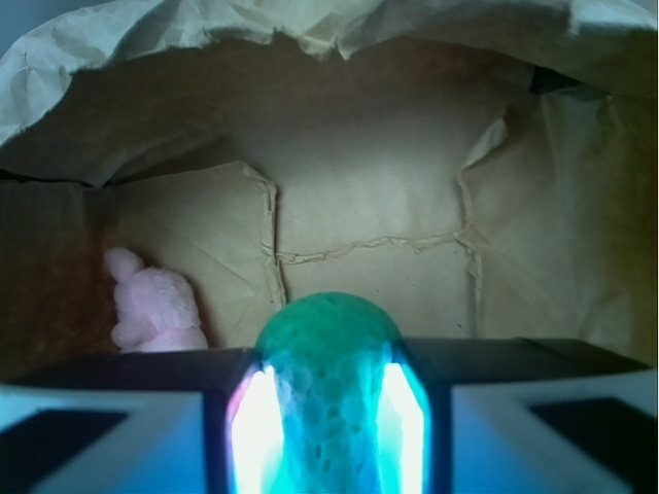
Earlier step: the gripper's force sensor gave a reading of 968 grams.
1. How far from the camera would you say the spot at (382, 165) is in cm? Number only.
18
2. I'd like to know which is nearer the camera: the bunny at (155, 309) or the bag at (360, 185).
bunny
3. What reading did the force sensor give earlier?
The force sensor gave a reading of 968 grams.
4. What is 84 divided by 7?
84 divided by 7 is 12.
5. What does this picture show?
It shows the inside of a brown paper container with a pink soft toy in it and a rounded green object held in a gripper.
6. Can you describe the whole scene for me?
The camera looks down into what appears to be an open brown paper bag with creased, folded paper at the bottom. A soft pink toy lies on the left side. At the bottom edge of the view, a gripper holds a green object with a rounded top.
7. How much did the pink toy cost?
I can't tell the toy's price from the photo.
